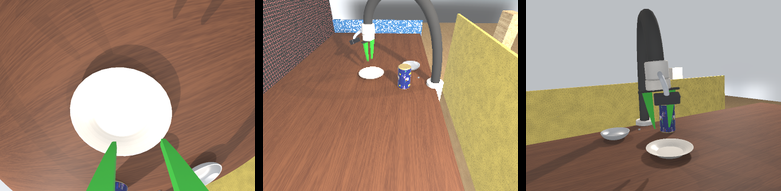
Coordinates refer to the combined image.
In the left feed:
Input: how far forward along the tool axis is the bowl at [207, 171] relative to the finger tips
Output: 7.3 centimetres
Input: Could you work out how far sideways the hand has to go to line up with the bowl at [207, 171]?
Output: 20.6 centimetres right
